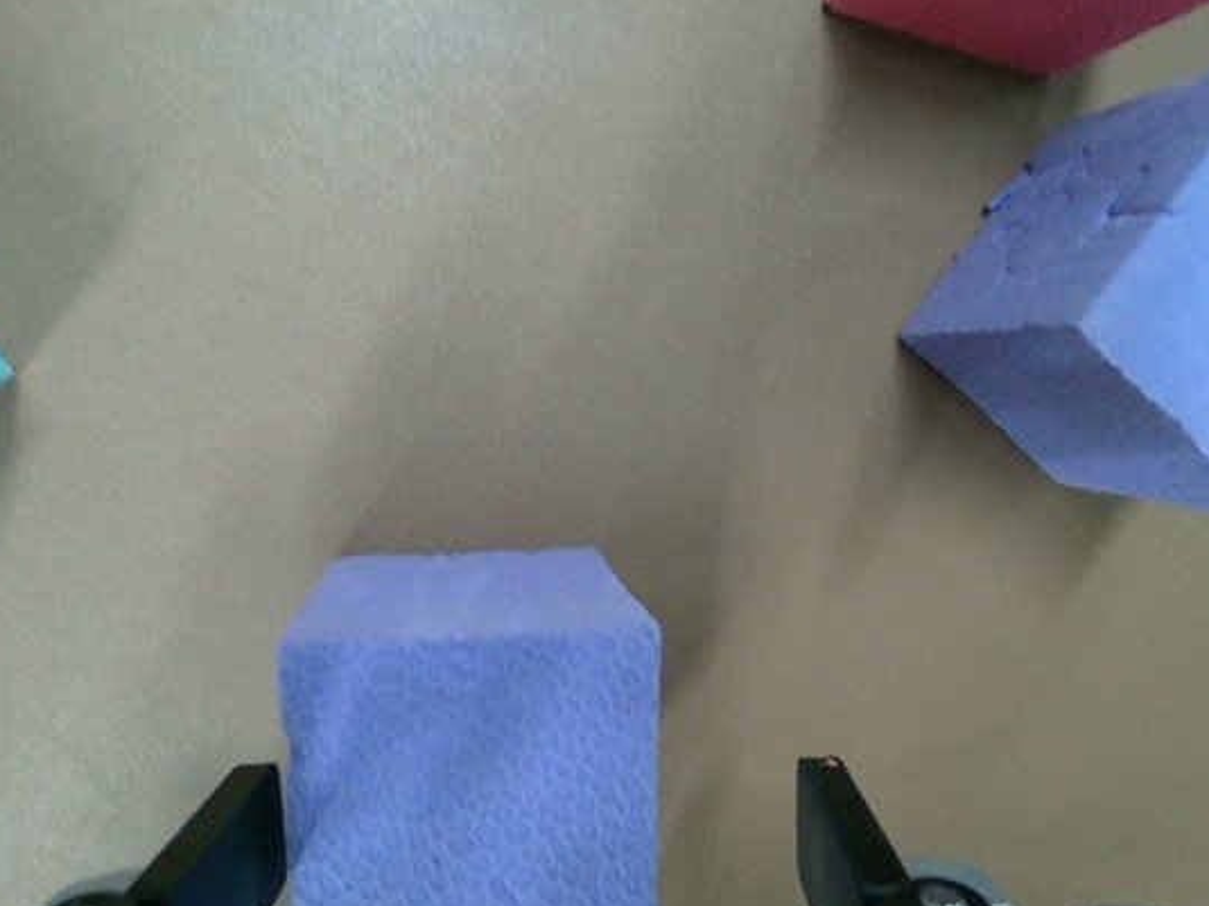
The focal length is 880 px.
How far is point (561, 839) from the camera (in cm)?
13.6
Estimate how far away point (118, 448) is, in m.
0.177
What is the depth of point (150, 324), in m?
0.176
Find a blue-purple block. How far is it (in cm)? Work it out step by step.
Location: (471, 694)
Edge pixels: (290, 774), (656, 762)
Span in pixels = sqrt((656 - 290)**2 + (774 - 762)**2) = 366 px
True span ~ 5.5 cm
Distance from the camera = focal length * true span / span in pixels = 880 * 5.5 / 366 = 13.2 cm
